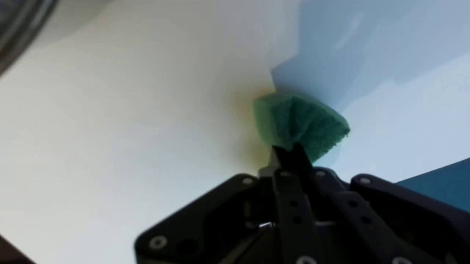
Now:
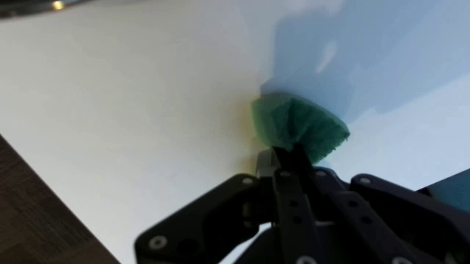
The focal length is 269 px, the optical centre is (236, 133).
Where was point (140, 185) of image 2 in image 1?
[44, 195]
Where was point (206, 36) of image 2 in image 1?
[102, 71]
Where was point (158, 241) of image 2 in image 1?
on the gripper
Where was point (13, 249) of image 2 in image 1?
out of view
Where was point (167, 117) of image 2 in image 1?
[67, 138]
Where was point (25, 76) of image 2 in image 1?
out of view
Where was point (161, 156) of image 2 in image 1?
[63, 171]
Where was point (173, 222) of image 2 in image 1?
on the gripper
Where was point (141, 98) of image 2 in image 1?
[40, 120]
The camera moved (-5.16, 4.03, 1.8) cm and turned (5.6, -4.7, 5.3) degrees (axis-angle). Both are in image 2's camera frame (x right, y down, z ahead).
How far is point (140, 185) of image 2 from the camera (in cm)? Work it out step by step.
In image 1: (44, 195)
Lens distortion: small
Without the rotation = (44, 195) rotated by (-5.6, 4.7, -5.3) degrees = (78, 236)
Shift in x = 78 − 140 = -62 px
Pixels from centre = 78 − 236 = -158 px
Depth = (focal length × move right − pixels from centre × move ahead) ÷ shift = (269 × (-5.16) − (-158) × 1.8) ÷ (-62) = (-1388.04 − (-284.4)) ÷ (-62) = -1103.64 ÷ (-62) = 17.8 cm
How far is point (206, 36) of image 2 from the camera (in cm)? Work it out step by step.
In image 1: (102, 71)
Lens distortion: small
Without the rotation = (102, 71) rotated by (-5.6, 4.7, -5.3) degrees = (127, 111)
Shift in x = 127 − 206 = -79 px
Pixels from centre = 127 − 236 = -109 px
Depth = (focal length × move right − pixels from centre × move ahead) ÷ shift = (269 × (-5.16) − (-109) × 1.8) ÷ (-79) = (-1388.04 − (-196.2)) ÷ (-79) = -1191.84 ÷ (-79) = 15.1 cm
